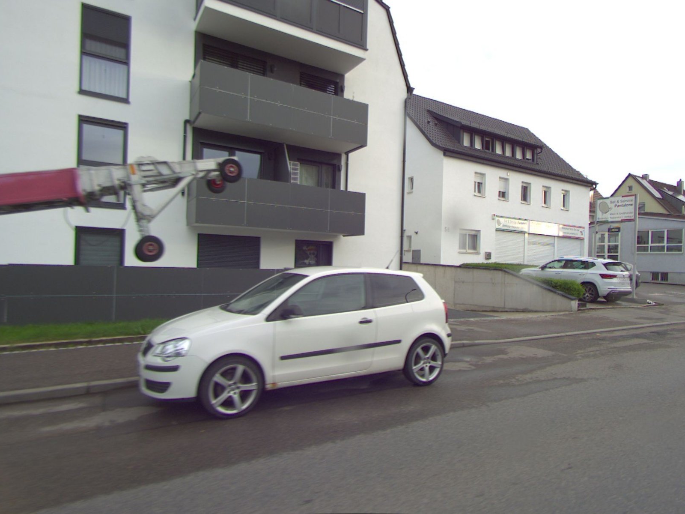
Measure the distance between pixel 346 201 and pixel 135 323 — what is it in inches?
287

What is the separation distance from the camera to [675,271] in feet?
95.8

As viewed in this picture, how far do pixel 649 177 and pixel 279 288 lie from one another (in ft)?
211

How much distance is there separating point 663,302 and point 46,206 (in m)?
18.5

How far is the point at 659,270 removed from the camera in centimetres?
3290

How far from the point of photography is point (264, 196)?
12096mm

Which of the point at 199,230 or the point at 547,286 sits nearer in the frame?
the point at 199,230

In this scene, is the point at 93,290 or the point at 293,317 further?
the point at 93,290

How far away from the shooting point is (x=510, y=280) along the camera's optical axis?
1519 cm

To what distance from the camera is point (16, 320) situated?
25.6 ft

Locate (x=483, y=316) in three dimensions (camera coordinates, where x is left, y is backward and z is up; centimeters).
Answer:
(-375, -1105, -152)

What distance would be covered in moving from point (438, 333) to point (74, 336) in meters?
6.00

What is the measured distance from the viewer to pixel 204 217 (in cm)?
1130

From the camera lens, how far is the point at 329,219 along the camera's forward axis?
13.1 meters

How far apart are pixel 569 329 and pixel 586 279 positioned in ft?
22.7

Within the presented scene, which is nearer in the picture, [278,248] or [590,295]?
[278,248]

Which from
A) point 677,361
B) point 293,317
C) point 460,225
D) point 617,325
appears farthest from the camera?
point 460,225

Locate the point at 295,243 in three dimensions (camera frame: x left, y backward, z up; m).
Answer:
(1.61, -14.56, 0.43)

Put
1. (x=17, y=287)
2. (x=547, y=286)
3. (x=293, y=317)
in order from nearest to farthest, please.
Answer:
(x=293, y=317) < (x=17, y=287) < (x=547, y=286)

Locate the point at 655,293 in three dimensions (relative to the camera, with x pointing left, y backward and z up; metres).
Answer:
(-14.38, -18.70, -1.59)

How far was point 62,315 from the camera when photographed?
26.5 feet

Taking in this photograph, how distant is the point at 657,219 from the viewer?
29.9m

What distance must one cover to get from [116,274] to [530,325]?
30.1 feet
